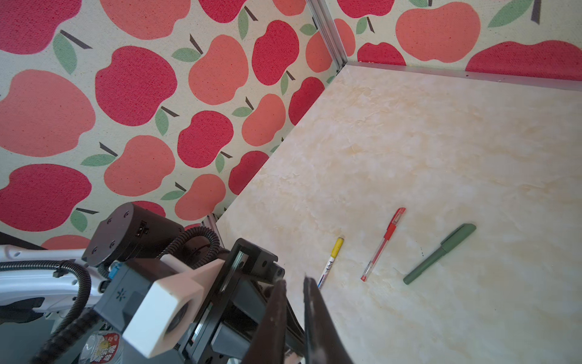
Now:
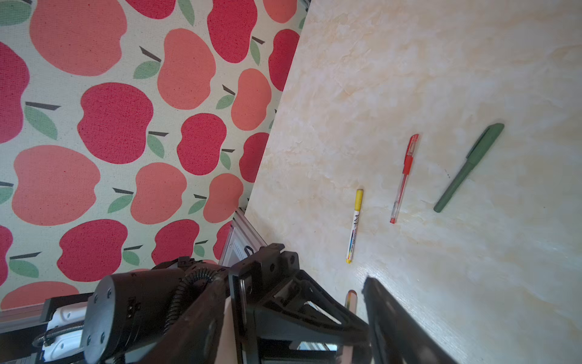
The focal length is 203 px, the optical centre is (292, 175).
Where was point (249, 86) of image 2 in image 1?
[268, 108]
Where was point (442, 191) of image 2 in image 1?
[413, 265]
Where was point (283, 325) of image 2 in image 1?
moved
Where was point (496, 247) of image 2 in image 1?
[450, 333]
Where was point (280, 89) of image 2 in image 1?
[293, 123]
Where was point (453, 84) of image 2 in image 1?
[443, 179]
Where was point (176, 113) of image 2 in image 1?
[195, 102]
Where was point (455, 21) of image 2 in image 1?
[454, 132]
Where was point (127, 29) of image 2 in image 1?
[186, 16]
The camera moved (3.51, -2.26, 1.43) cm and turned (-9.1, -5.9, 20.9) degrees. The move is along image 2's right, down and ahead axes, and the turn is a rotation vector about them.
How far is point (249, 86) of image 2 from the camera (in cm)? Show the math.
Match in image 1: (268, 108)
Lens distortion: small, but non-square pixels can throw off triangulation
Depth by eye ~ 66.6 cm
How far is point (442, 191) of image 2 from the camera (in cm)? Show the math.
Match in image 1: (413, 265)
Lens distortion: small
Without the rotation = (413, 265) rotated by (9.1, 5.9, -20.9) degrees = (457, 181)
Parallax in x = 457 - 442 = 15 px
Pixels from centre = 457 - 292 = 165 px
Depth = (focal length * move right - pixels from centre * move ahead) / parallax = (203 * 3.51 - 165 * 1.43) / 15 = (712.53 - 235.95) / 15 = 476.58 / 15 = 31.8 cm
